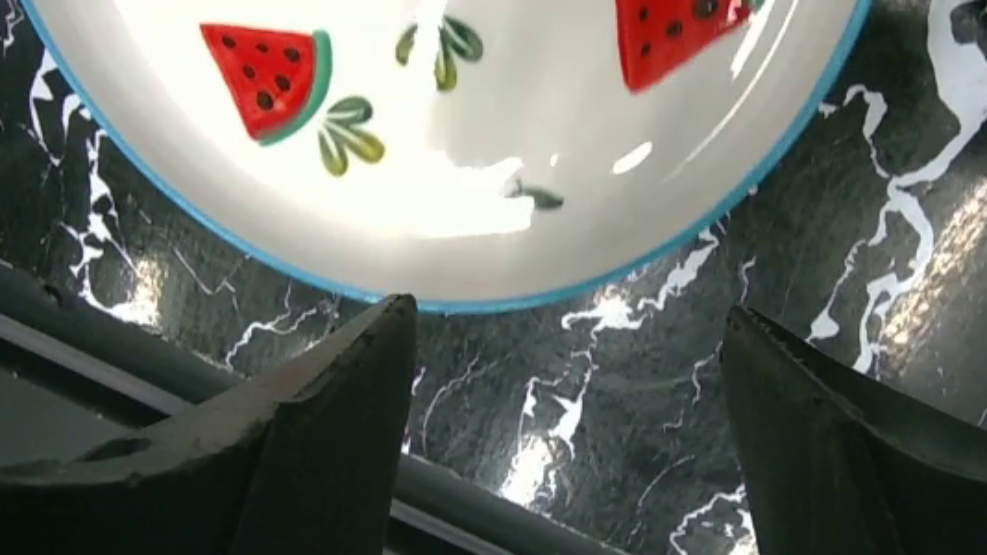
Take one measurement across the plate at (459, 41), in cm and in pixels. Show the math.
True span ≈ 20.1 cm
Opposite edges: (45, 42), (851, 42)
Apparent span = 851 − 45 = 806 px
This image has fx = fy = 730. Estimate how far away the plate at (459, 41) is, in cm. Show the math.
Depth = focal length × true span ÷ apparent span = 730 × 20.1 ÷ 806 = 18.2 cm
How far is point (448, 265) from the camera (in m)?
0.19
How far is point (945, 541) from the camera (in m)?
0.06
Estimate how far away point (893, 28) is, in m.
0.17
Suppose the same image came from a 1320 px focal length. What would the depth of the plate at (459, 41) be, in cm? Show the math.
Depth = focal length × true span ÷ apparent span = 1320 × 20.1 ÷ 806 = 32.9 cm
